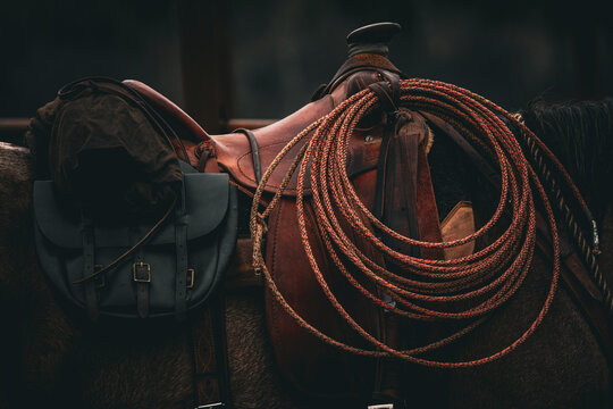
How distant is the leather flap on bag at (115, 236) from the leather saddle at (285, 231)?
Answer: 24.9cm
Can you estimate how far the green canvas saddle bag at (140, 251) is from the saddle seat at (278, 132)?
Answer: 30.5cm
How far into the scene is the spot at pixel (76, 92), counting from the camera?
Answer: 80.3cm
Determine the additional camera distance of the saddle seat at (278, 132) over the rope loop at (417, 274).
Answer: 13.4cm
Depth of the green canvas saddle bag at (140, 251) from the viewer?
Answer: 77.3cm
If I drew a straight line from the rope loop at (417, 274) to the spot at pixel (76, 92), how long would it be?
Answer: 57.8cm
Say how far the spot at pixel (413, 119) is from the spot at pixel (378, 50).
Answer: 16.6cm
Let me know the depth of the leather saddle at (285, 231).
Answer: 81.7cm
